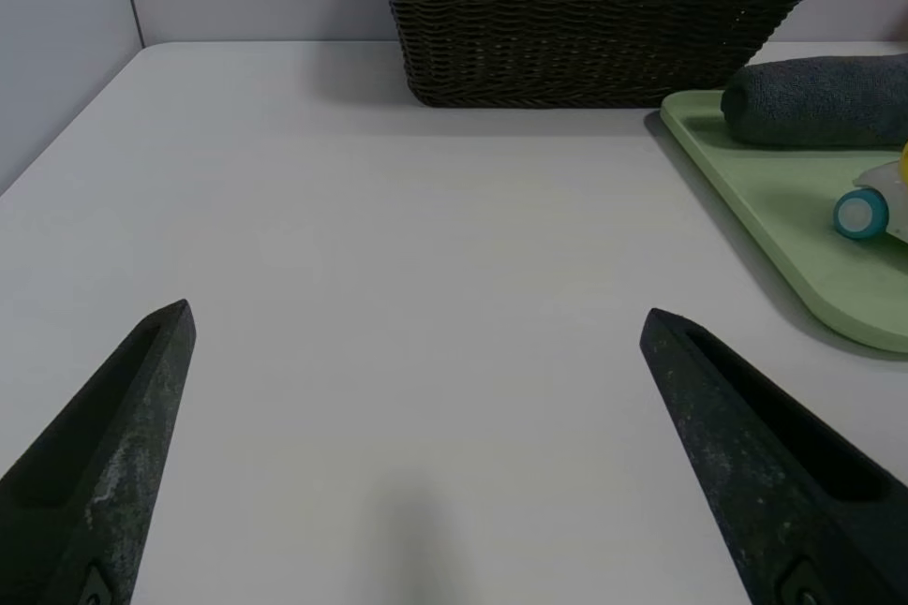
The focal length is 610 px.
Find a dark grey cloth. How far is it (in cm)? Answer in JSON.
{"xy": [825, 101], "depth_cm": 35.9}
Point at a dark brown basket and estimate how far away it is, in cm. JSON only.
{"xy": [496, 52], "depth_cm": 40.9}
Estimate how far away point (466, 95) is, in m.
0.438
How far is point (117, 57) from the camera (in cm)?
53.0
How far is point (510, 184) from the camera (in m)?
0.364
